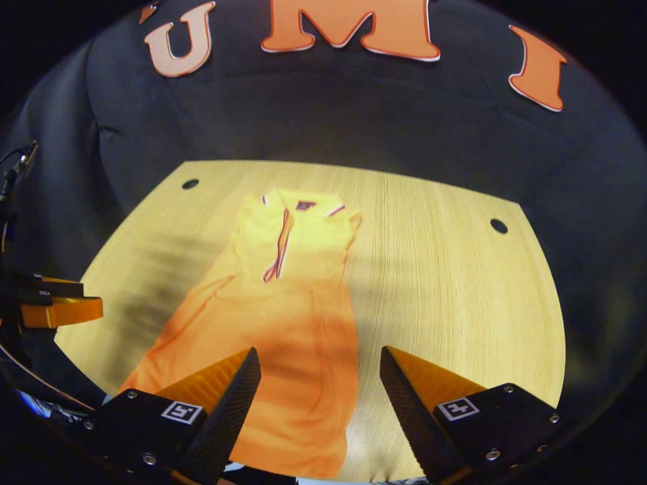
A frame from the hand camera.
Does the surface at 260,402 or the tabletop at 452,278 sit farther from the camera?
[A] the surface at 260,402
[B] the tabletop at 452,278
[B]
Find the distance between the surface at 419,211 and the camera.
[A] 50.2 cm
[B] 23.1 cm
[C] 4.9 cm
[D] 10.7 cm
[A]
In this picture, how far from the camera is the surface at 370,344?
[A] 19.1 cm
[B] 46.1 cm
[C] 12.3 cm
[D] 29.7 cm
[D]
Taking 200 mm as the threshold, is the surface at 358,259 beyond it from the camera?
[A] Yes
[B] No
[A]
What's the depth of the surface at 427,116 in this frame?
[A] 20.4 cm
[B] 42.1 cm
[B]
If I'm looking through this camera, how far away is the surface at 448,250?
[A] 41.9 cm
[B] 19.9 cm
[A]
